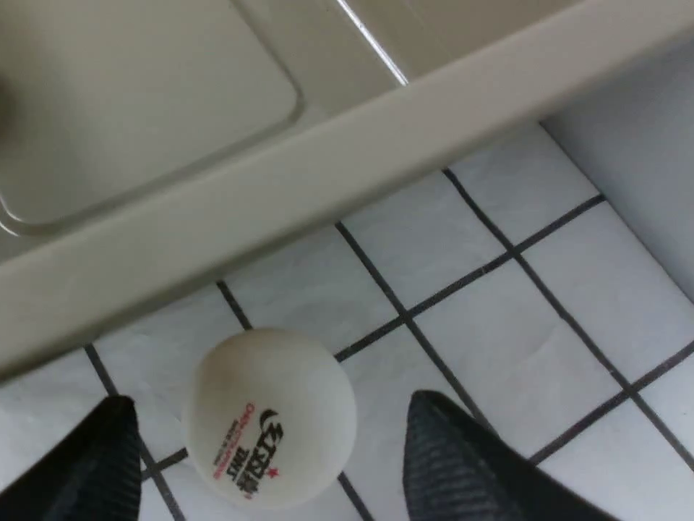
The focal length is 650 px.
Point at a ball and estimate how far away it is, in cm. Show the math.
Location: (269, 418)
Endpoints: (182, 418), (356, 418)
Size in the image = 356 - 182 = 174 px
Real size ~ 3.7 cm
Depth = focal length * real size / size in the image = 650 * 3.7 / 174 = 13.8 cm
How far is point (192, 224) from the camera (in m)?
0.09
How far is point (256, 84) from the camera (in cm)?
21.2
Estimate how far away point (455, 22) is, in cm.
20.1
